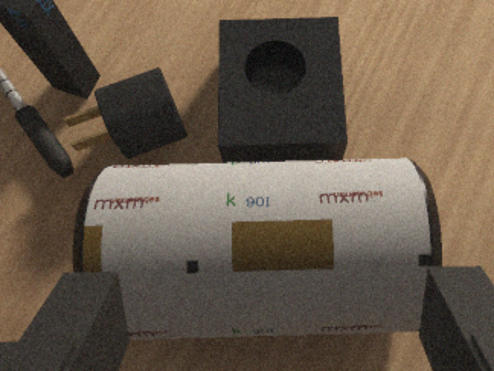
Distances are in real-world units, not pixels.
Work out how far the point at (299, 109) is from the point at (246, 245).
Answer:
8.2 cm
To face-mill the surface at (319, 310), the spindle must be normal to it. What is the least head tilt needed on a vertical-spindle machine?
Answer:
54°
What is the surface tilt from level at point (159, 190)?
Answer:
25°
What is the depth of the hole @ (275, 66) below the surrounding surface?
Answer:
1.0 cm
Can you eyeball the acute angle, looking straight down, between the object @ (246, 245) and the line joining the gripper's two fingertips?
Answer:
0°
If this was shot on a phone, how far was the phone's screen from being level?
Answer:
20°
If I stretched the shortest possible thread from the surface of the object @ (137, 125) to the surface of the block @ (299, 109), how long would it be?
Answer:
1.7 cm
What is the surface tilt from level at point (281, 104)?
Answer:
0°
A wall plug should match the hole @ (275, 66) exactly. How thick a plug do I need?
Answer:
2.8 cm
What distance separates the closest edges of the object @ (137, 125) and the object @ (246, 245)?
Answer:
1.8 cm
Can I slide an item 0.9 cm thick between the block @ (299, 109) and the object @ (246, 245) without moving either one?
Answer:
yes
